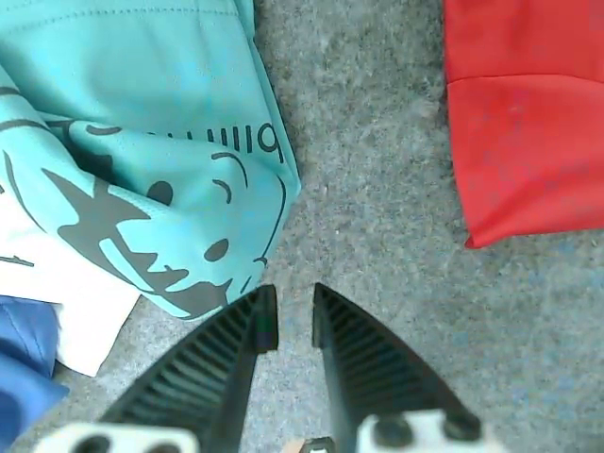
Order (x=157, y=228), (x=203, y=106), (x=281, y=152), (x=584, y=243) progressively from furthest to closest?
(x=584, y=243) > (x=281, y=152) > (x=203, y=106) > (x=157, y=228)

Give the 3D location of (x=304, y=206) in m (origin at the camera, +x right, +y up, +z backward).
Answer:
(0.002, 0.011, -0.223)

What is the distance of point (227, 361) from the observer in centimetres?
9.6

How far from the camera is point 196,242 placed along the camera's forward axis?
0.153 m

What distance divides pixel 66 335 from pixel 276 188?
0.492 ft

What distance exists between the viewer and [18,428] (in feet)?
0.742

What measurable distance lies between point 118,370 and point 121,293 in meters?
0.060

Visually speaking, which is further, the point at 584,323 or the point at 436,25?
the point at 584,323

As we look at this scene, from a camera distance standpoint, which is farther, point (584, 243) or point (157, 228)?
point (584, 243)

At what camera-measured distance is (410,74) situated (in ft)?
0.673

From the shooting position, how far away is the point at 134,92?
0.151 metres

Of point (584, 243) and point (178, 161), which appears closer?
point (178, 161)

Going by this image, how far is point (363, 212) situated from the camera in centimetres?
22.4

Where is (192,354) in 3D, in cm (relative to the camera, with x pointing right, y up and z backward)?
(-2.5, -2.9, -9.8)

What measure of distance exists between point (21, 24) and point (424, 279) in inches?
8.21

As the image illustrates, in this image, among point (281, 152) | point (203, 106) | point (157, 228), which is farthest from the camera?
point (281, 152)

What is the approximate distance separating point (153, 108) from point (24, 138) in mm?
43

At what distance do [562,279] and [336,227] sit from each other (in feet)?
0.416

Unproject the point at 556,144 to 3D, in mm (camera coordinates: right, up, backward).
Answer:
(118, 38, -197)

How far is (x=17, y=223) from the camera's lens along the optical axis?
187mm

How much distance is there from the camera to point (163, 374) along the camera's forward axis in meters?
0.092

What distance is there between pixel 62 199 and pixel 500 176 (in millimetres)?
185

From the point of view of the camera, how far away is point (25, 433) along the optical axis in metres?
0.267
